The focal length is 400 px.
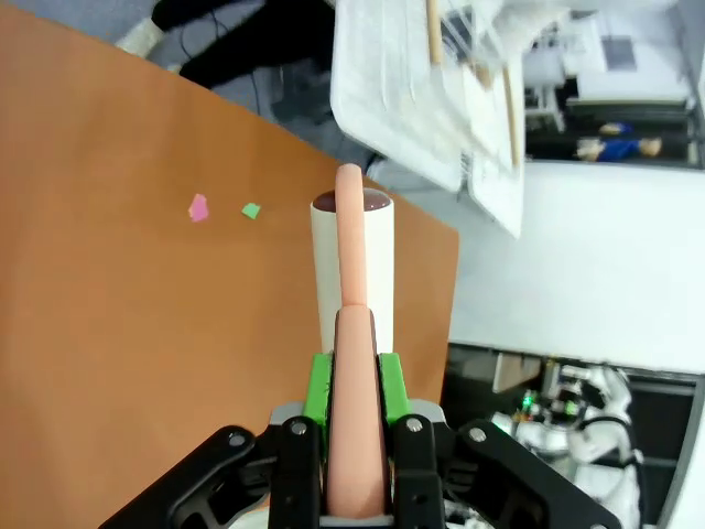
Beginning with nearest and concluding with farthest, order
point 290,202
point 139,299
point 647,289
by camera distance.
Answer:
point 139,299 → point 290,202 → point 647,289

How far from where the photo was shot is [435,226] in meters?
0.954

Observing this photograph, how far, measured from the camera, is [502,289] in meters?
1.559

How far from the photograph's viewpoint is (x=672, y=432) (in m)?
2.855

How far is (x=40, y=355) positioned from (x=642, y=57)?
4015mm

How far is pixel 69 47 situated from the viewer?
29.5 centimetres

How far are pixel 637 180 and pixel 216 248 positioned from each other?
155.1 cm

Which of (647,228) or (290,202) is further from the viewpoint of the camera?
(647,228)

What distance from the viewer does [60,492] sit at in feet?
1.000

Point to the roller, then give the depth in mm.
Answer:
[353, 255], 151 mm

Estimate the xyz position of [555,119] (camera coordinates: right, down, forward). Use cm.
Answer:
(140.0, -103.6, 235.4)

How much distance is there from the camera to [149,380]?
0.408 metres

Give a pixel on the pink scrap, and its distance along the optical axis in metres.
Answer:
[198, 208], 0.452 metres

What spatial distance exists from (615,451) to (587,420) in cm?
13.4

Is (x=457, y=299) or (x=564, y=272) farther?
(x=457, y=299)

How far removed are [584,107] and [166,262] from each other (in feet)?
11.413

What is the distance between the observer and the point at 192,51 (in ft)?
3.643

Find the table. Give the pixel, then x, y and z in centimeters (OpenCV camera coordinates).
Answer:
[110,330], at (-25.7, 6.3, 37.0)

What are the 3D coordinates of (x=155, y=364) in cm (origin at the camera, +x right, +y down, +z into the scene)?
(-22.5, 10.7, 41.5)

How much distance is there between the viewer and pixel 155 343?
415mm
